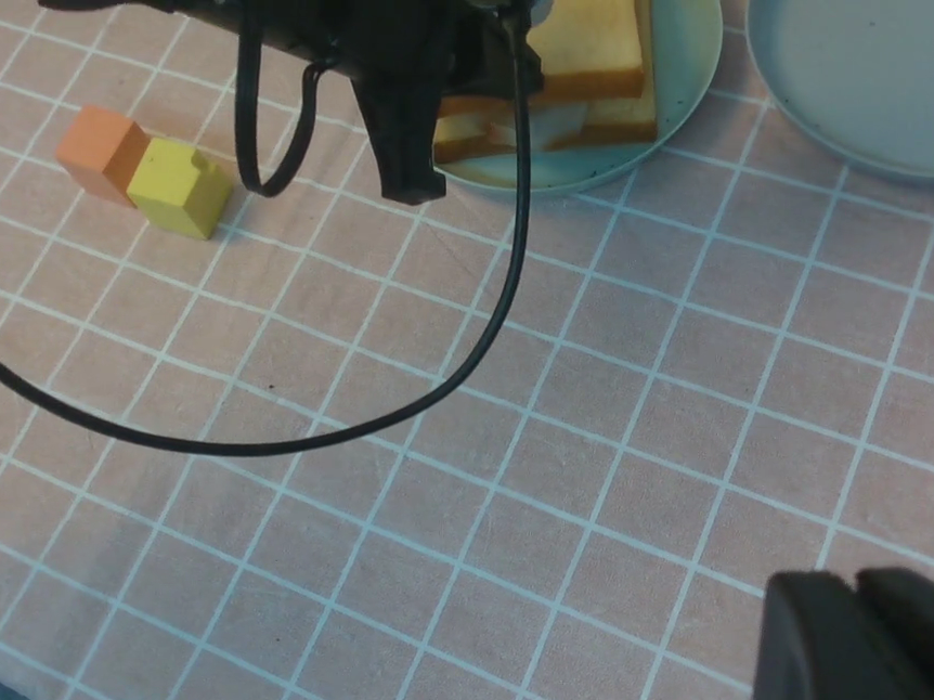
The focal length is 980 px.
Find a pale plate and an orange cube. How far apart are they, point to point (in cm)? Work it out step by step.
Pale plate: at (676, 88), depth ≈ 51.2 cm
Orange cube: at (99, 153), depth ≈ 52.4 cm
Gap across the image ≈ 30.5 cm
Depth gap = 52.4 - 51.2 = 1.2 cm
Distance = √(gap across the image² + depth gap²) = √(30.5² + 1.2²) = 30.5 cm
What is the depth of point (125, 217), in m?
0.55
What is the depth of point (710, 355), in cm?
46.4
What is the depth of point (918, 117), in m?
0.48
